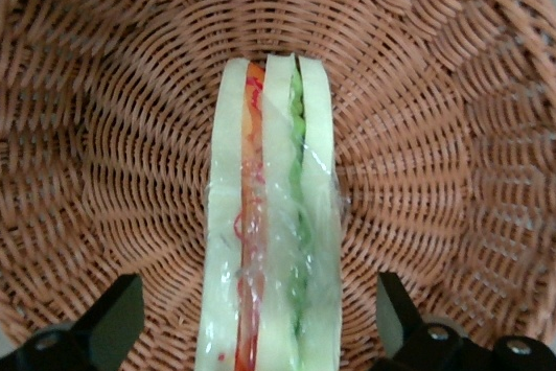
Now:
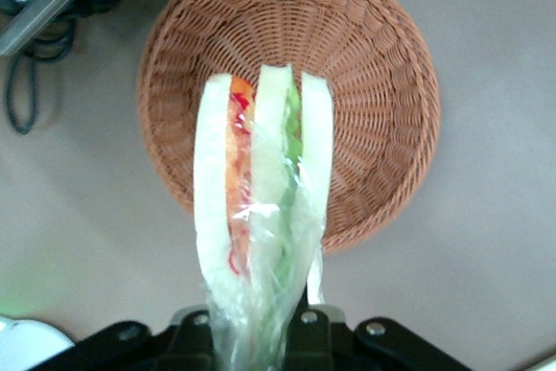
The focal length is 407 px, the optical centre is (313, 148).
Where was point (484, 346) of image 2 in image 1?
out of view
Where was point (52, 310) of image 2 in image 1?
out of view
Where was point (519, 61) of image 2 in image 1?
out of view
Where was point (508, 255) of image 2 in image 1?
out of view
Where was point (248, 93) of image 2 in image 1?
moved
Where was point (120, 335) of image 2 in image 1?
on the gripper
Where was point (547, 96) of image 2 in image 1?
out of view
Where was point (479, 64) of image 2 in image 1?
out of view
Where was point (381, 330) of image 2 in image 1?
on the gripper
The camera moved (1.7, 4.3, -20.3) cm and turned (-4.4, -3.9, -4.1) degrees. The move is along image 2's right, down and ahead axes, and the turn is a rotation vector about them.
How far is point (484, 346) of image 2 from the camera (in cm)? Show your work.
Match in image 1: out of view, so can't triangulate
Depth: about 48.2 cm
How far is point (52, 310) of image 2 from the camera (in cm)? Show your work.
Match in image 1: out of view, so can't triangulate
Depth: about 57.0 cm
